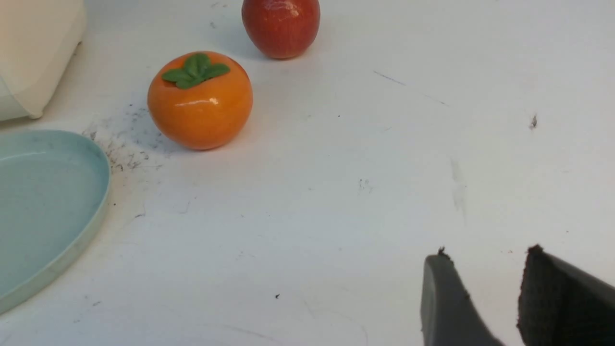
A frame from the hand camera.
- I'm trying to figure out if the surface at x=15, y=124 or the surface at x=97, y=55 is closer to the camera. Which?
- the surface at x=15, y=124
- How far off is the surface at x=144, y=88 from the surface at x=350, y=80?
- roughly 0.21 metres
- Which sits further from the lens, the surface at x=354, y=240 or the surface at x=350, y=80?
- the surface at x=350, y=80
